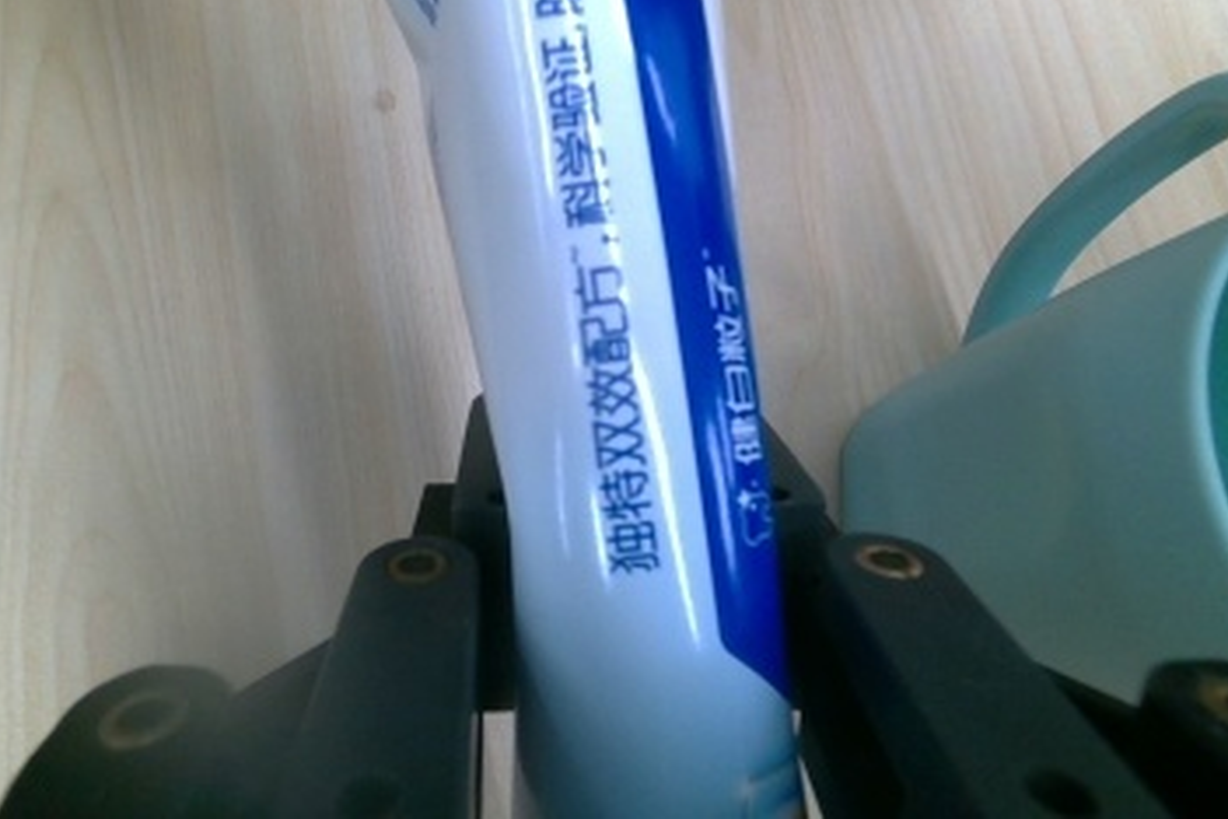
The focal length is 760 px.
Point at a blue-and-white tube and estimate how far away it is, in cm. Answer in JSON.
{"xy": [572, 78], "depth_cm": 6.5}
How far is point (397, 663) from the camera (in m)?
0.06
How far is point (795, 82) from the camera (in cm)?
22.1
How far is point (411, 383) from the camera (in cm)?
18.3
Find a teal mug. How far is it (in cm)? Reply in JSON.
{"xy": [1065, 456], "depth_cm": 11.8}
